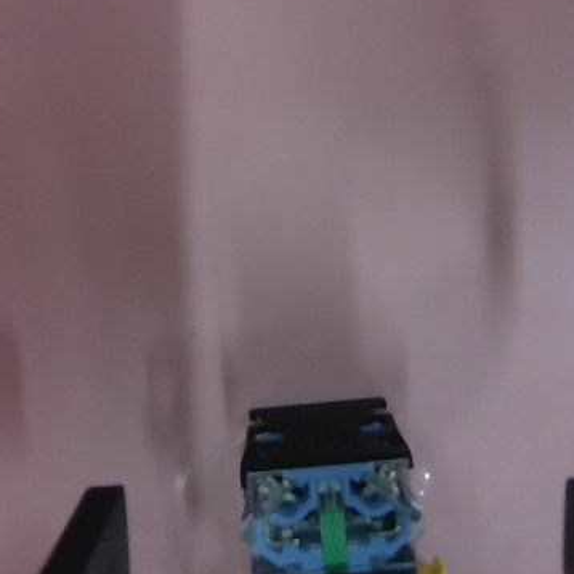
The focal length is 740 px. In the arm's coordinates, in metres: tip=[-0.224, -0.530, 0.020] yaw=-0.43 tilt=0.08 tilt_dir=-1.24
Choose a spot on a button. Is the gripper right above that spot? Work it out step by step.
Button: at (329, 520)
Going straight down, the gripper lands at: (340, 501)
Offset right in the picture ≈ -0.003 m
Offset up in the picture ≈ 0.002 m
Picture right, in the arm's axes = (cos(yaw), sin(yaw)) = (cos(-0.43), sin(-0.43)) = (0.909, -0.417)
Picture up, in the arm's axes = (-sin(yaw), cos(yaw)) = (0.417, 0.909)
Move = offset right × picture right + offset up × picture up = -0.003 × (0.909, -0.417) + 0.002 × (0.417, 0.909) = (-0.002, 0.003) m
Goal = tip + move = (-0.224, -0.530) + (-0.002, 0.003) = (-0.226, -0.527) m
Distance to move = √((-0.002)² + 0.003²) = 0.004 m
Lined up (within 0.02 m)? 0.004 < 0.02, so yes
